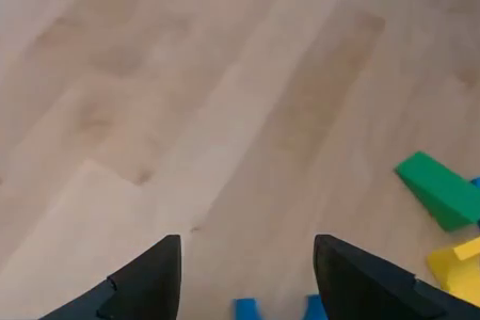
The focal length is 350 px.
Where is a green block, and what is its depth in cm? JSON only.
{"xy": [458, 203], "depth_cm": 24.1}
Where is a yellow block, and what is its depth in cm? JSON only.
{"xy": [456, 260], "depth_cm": 22.2}
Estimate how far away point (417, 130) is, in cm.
28.0
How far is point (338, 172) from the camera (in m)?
0.261
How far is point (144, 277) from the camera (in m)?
0.075
